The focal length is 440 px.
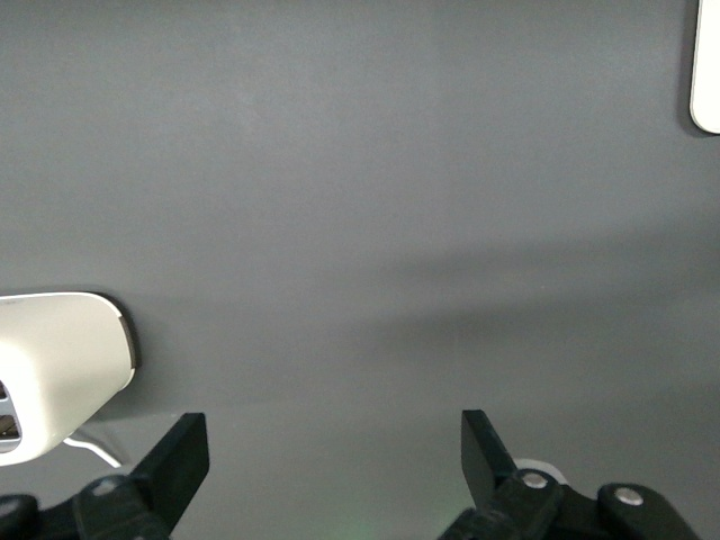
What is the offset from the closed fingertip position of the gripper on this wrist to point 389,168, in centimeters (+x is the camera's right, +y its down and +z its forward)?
(4.0, -18.3, 33.0)

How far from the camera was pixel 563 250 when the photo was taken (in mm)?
519

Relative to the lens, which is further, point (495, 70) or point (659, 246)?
point (659, 246)

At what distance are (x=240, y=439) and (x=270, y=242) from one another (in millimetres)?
278

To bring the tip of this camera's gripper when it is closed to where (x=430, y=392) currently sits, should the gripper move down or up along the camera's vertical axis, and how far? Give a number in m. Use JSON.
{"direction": "down", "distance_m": 0.091}

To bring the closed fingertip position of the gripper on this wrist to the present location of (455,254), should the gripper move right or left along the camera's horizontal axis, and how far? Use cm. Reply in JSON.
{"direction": "right", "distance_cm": 11.9}

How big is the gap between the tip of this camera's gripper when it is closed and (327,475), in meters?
0.49

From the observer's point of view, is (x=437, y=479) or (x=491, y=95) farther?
(x=437, y=479)

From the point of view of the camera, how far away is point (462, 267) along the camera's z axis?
52.5 centimetres

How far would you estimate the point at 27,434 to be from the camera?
1.316ft

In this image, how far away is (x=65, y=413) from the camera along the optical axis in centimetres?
42.3

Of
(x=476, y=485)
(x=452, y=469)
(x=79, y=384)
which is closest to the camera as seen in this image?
(x=476, y=485)

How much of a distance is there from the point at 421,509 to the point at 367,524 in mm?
82

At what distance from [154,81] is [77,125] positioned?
0.340 ft

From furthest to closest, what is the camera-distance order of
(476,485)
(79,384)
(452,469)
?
(452,469) > (79,384) > (476,485)

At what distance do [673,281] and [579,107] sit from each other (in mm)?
244

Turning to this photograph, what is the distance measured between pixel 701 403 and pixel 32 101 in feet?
2.93

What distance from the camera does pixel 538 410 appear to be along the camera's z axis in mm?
575

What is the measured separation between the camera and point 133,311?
542 mm

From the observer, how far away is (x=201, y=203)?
50.6cm

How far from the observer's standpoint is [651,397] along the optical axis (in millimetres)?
569

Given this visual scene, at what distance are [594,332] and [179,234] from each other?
525mm

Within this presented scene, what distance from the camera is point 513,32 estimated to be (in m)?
0.46

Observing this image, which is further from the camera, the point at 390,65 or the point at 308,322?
the point at 308,322

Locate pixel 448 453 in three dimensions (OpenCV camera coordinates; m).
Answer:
(0.116, 0.245, 0.594)

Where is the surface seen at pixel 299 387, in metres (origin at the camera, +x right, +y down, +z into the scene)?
(-0.083, 0.147, 0.569)

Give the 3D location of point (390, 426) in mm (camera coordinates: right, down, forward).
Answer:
(37, 204, 583)
